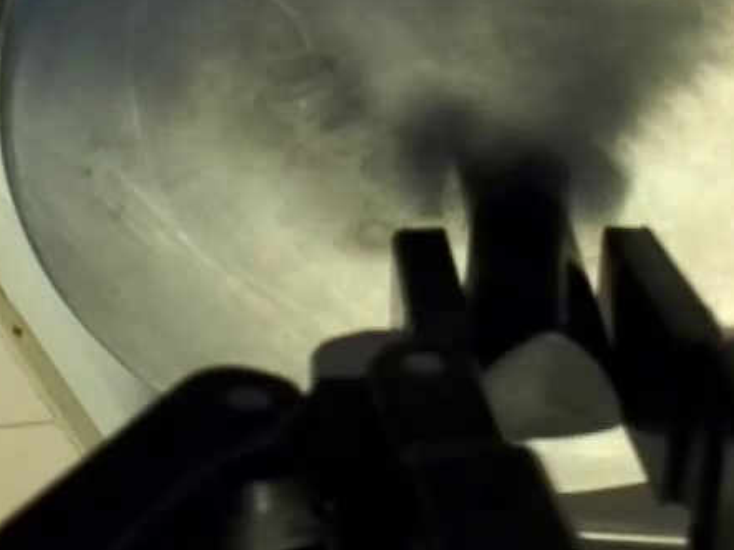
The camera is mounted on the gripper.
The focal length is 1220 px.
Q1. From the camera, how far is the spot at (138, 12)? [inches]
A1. 6.1 in

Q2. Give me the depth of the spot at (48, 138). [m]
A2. 0.173 m

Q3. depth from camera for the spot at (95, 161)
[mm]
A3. 175 mm

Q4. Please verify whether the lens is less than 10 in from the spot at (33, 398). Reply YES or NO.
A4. NO

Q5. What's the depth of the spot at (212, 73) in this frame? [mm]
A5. 162 mm

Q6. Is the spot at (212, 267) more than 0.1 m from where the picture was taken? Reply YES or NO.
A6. YES

